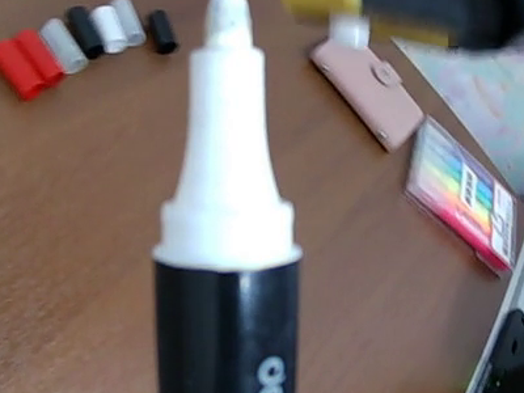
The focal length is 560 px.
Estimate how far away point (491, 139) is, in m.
0.606
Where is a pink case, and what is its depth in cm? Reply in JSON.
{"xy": [366, 81], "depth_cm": 46.0}
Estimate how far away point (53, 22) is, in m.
0.323
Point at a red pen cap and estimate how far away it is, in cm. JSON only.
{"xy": [9, 59], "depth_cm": 29.3}
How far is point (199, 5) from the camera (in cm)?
42.3
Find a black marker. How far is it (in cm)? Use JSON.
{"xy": [228, 253], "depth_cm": 5.0}
